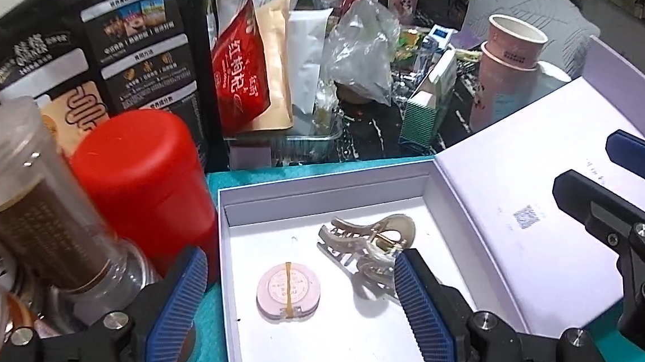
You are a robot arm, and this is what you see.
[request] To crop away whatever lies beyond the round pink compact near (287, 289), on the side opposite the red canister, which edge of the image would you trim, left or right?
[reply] Right.
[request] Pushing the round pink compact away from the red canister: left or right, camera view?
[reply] Right.
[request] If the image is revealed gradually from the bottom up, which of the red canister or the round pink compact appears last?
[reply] The red canister.
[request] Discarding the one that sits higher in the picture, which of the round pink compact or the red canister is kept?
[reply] The round pink compact.
